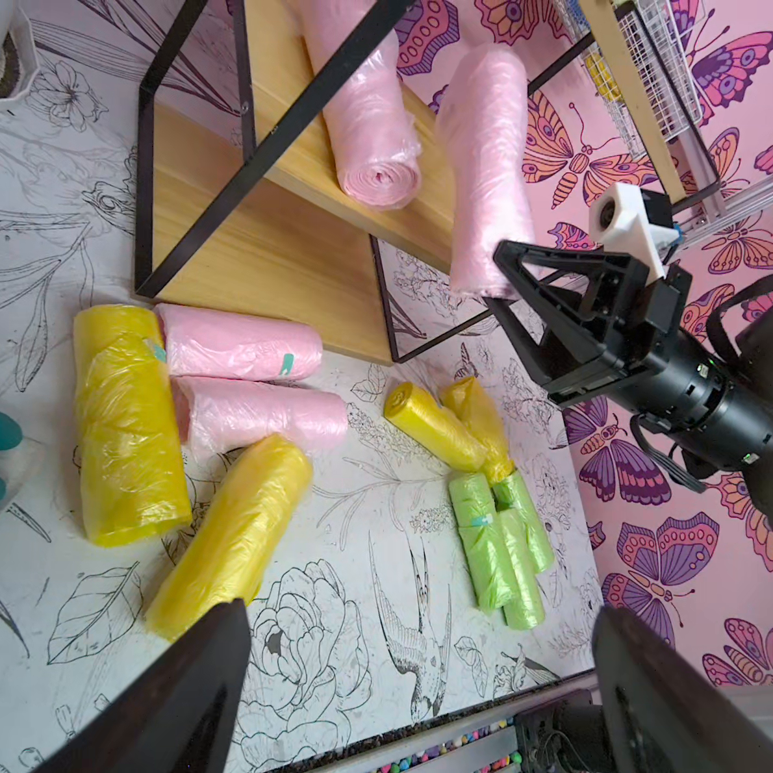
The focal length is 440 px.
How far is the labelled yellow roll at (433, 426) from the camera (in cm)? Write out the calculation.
Actual span ~ 14.6 cm
Edges: (391, 394), (483, 463)
Span in the image = sqrt((483 - 391)**2 + (463 - 394)**2) = 115 px
Depth = focal length * actual span / span in the image = 440 * 14.6 / 115 = 55.9 cm
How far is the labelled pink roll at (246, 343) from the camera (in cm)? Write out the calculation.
Actual span ~ 13.2 cm
Edges: (164, 339), (322, 348)
Span in the image = sqrt((322 - 164)**2 + (348 - 339)**2) = 158 px
Depth = focal length * actual span / span in the image = 440 * 13.2 / 158 = 36.8 cm
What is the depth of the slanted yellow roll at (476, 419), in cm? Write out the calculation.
Actual span ~ 14.0 cm
Edges: (455, 383), (510, 474)
Span in the image = sqrt((510 - 455)**2 + (474 - 383)**2) = 106 px
Depth = focal length * actual span / span in the image = 440 * 14.0 / 106 = 58.1 cm
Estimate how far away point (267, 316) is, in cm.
41.9
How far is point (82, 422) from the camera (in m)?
0.259
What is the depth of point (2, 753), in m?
0.215
